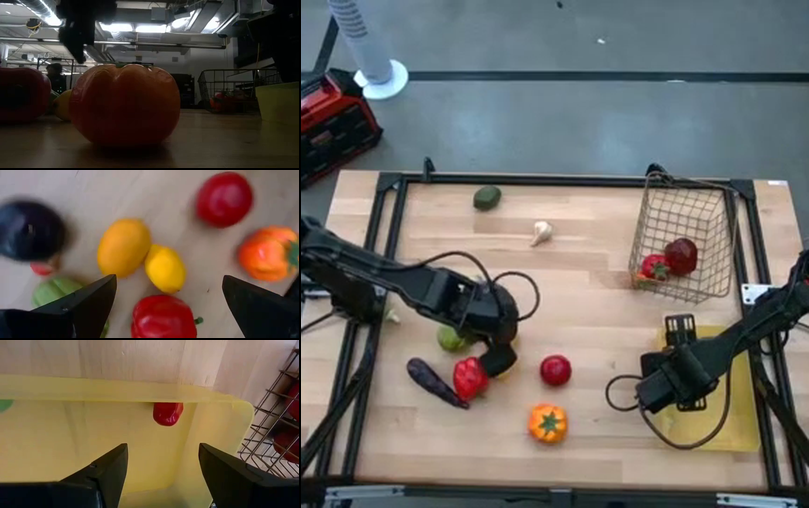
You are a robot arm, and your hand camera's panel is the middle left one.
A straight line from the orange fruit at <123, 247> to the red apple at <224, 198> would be 5 in long.
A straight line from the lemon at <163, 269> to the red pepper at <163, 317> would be 2 in long.
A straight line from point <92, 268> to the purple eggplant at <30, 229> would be 3 in long.
